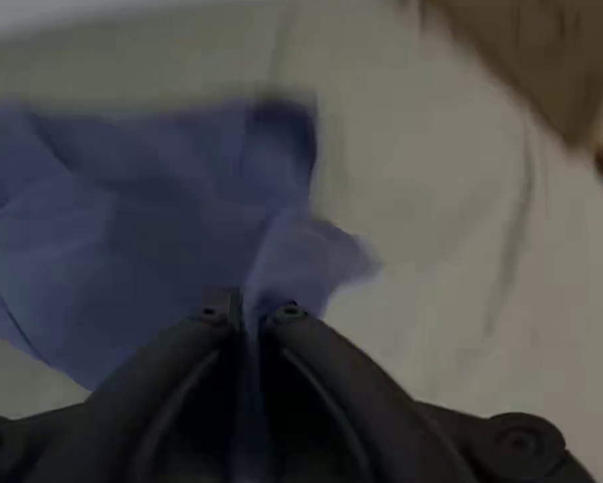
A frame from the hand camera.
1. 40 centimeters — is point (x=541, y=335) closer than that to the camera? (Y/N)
Y
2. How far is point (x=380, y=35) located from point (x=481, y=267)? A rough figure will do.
Measured point to point, point (x=380, y=35) and point (x=481, y=267) are 37 centimeters apart.
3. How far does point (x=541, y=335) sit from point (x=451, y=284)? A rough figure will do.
The vector from point (x=451, y=284) to point (x=541, y=335) has a length of 8 centimeters.
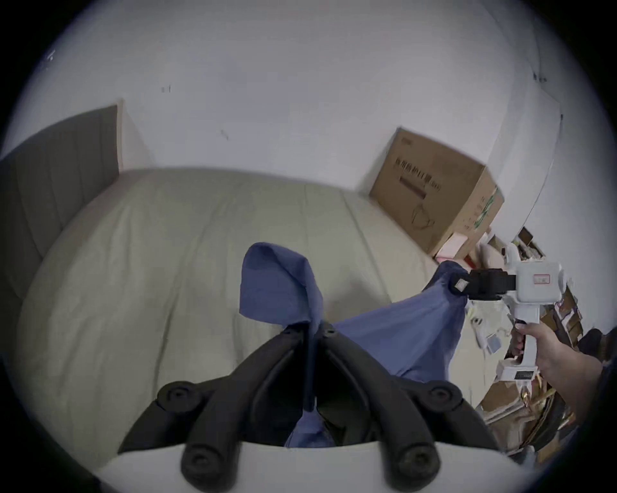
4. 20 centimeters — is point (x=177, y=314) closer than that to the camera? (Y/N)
N
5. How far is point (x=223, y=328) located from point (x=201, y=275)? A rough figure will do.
Measured point to point, point (x=223, y=328) and point (x=201, y=275) are 13 centimeters apart.
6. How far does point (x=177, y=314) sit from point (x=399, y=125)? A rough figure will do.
The vector from point (x=399, y=125) to point (x=177, y=314) has a length of 131 centimeters.
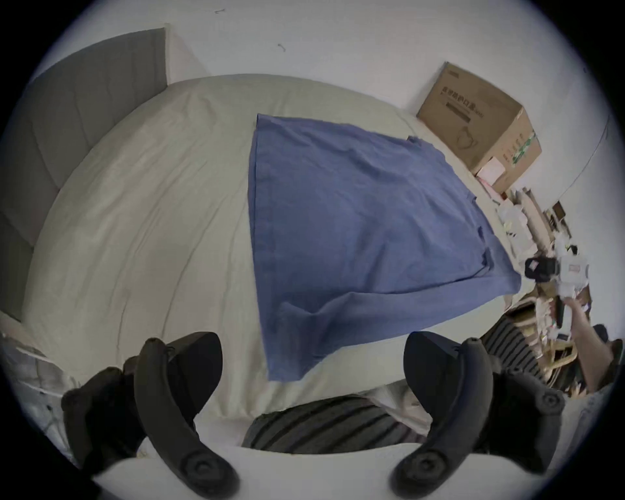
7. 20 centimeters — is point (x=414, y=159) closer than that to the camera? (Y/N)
N
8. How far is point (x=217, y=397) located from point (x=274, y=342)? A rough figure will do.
Measured point to point, point (x=217, y=397) and point (x=274, y=342) are 8 centimeters apart.
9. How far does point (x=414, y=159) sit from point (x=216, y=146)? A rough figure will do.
The vector from point (x=216, y=146) to point (x=414, y=159) has a length of 44 centimeters.
